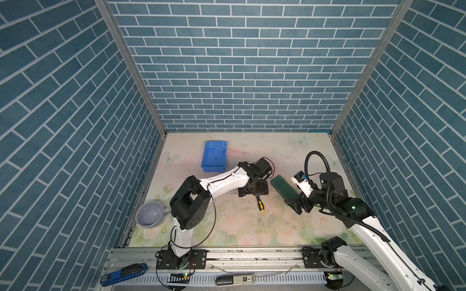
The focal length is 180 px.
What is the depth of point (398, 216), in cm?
76.1
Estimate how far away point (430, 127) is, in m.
0.628
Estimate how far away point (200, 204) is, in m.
0.470
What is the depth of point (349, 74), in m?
0.949
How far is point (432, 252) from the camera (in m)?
0.633
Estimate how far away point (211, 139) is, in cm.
118.9
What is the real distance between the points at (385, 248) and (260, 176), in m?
0.430
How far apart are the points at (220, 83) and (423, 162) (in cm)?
94.0
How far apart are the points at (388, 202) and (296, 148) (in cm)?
52.2
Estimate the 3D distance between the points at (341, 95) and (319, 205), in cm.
72.9
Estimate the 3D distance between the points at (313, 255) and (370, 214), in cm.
37.3
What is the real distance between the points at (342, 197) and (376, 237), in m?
0.130
